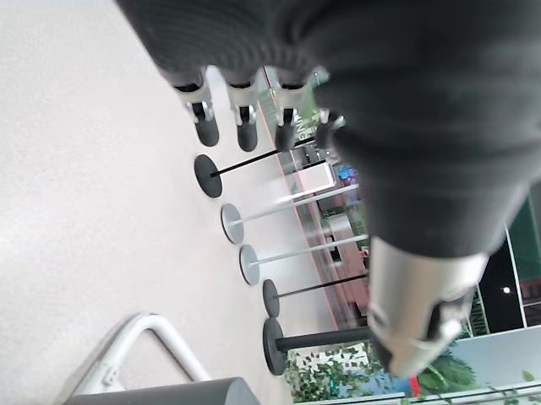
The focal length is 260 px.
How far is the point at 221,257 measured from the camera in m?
1.253

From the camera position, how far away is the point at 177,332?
30.07 inches

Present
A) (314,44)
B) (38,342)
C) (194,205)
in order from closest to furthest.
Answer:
(314,44) → (38,342) → (194,205)

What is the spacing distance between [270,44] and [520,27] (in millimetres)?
96

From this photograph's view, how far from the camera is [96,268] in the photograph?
653 mm

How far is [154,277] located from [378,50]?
2.828 ft

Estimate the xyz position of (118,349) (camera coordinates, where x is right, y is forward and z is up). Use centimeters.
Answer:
(-34.2, 57.9, -28.9)

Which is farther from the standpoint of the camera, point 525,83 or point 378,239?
point 378,239

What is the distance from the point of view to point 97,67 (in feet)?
2.885

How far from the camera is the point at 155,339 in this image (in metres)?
0.727

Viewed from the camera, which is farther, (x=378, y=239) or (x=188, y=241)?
(x=188, y=241)

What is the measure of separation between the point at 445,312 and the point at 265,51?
0.556 ft

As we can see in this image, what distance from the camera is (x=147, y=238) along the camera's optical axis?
0.846m

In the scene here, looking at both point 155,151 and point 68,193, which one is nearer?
point 68,193

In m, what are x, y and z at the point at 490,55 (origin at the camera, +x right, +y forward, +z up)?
(0.071, 0.087, 0.053)

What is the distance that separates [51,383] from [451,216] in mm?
691

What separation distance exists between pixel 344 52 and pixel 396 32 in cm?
2.1

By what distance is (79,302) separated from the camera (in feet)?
1.929

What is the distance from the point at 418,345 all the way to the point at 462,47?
6.11 inches

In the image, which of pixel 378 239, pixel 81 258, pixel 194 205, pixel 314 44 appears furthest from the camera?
pixel 194 205

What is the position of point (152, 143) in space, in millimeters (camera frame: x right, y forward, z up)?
(-480, 1035, 288)

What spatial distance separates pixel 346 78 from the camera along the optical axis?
0.104 metres

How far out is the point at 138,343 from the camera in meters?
0.675
